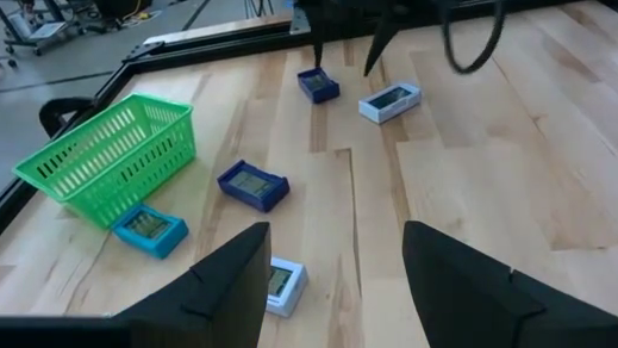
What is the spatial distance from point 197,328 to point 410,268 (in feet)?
0.21

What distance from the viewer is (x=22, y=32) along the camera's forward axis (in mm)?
3676

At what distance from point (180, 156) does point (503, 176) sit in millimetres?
315

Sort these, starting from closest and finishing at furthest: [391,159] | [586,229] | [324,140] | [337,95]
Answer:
[586,229]
[391,159]
[324,140]
[337,95]

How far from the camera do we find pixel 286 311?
258 mm

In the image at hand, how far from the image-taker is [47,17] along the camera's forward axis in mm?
3805

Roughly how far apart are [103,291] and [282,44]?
44.4 centimetres

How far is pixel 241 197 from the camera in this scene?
1.166 feet

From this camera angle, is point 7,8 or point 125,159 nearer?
point 125,159

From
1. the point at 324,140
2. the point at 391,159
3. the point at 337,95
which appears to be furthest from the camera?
the point at 337,95

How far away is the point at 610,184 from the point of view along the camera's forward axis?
0.973ft

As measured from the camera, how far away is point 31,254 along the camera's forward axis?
13.97 inches

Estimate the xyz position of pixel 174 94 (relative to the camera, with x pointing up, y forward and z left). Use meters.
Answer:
(0.116, 0.561, 0.197)

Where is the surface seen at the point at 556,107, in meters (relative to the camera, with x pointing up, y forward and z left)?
(0.065, 0.378, -0.244)

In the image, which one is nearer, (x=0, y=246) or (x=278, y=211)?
(x=278, y=211)

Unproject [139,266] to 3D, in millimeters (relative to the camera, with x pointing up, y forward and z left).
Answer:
(-77, 321, 142)

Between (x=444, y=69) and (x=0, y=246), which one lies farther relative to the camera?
(x=444, y=69)

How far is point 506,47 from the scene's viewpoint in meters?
0.49

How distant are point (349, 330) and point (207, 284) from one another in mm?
202

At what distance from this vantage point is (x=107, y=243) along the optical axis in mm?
350

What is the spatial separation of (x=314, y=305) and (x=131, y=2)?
14.253 ft

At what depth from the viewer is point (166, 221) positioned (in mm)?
337

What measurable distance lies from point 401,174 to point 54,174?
34.9cm
